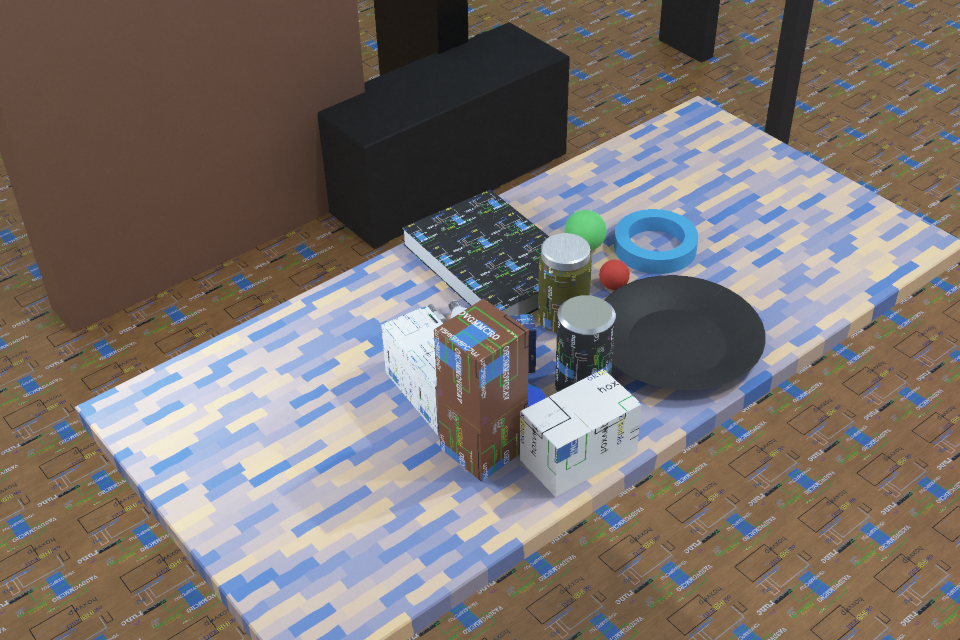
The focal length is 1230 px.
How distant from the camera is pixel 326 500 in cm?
136.1

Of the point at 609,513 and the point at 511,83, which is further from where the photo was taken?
the point at 511,83

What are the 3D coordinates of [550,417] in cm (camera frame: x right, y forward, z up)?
(7.7, 133.9, -10.6)

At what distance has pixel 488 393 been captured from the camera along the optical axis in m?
1.295

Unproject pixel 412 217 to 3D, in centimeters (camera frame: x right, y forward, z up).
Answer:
(-17.6, 322.0, 26.8)

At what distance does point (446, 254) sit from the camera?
1.633 m

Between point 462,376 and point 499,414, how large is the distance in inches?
2.75

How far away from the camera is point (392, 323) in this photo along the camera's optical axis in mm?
1456

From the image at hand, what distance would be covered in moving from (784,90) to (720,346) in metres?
2.005

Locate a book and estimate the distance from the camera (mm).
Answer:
(482, 252), 1635 mm

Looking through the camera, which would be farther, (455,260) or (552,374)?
(455,260)

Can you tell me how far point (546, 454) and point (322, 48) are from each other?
1.910 metres

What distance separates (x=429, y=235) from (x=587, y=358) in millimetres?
357

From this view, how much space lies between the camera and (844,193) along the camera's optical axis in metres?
1.769

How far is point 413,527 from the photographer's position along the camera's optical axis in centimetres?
133.1

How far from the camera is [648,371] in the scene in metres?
1.492

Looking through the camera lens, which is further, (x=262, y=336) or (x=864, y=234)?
(x=864, y=234)

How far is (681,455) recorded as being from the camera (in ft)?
8.681

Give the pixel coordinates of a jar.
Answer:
[562, 275]
